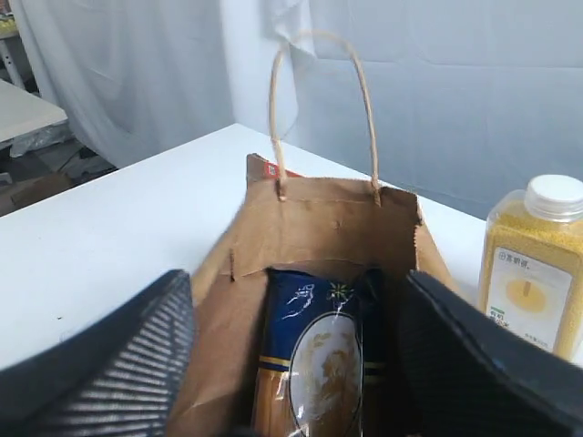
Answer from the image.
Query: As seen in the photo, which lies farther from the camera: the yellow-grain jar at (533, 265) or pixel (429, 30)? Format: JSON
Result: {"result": "pixel (429, 30)"}
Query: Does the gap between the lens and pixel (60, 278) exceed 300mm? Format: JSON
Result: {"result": true}
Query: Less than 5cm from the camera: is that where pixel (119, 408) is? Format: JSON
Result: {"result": false}
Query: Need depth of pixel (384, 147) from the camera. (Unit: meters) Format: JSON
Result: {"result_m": 0.99}
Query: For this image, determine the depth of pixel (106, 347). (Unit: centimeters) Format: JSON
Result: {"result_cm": 8}
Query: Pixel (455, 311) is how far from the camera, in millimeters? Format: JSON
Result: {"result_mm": 92}
